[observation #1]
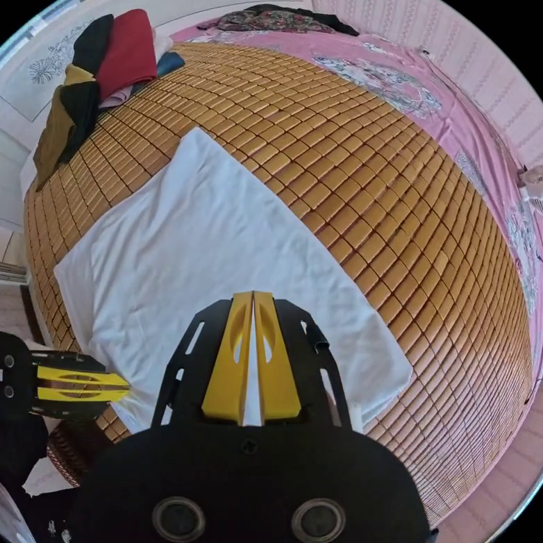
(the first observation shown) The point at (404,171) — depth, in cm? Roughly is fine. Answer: 24
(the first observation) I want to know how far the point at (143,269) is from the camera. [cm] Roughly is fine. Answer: 20
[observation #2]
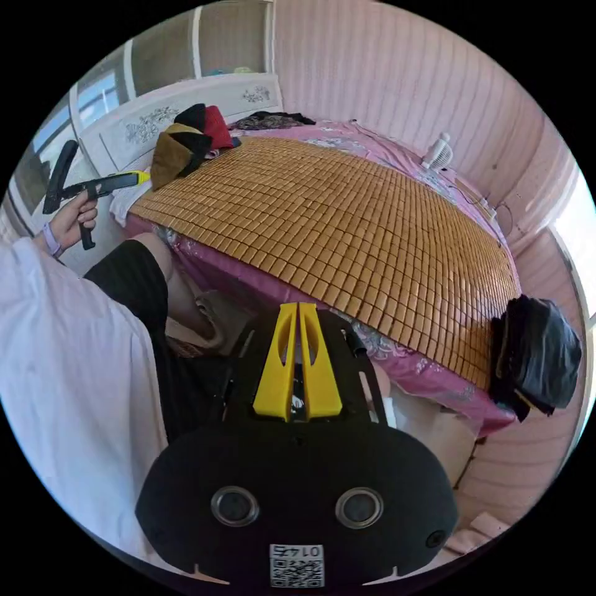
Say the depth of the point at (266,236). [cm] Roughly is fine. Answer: 37
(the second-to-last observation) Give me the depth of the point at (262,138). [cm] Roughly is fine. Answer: 25
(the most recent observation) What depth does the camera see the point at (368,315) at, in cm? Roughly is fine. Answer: 31
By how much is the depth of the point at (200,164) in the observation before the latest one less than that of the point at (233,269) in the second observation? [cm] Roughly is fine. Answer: 13
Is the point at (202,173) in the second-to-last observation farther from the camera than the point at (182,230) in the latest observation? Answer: no
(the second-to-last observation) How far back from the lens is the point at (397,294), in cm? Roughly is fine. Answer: 21
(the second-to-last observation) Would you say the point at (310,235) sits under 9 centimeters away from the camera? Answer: no
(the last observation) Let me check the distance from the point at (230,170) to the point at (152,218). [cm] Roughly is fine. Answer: 33
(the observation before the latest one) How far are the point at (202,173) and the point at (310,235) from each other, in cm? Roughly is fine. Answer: 16
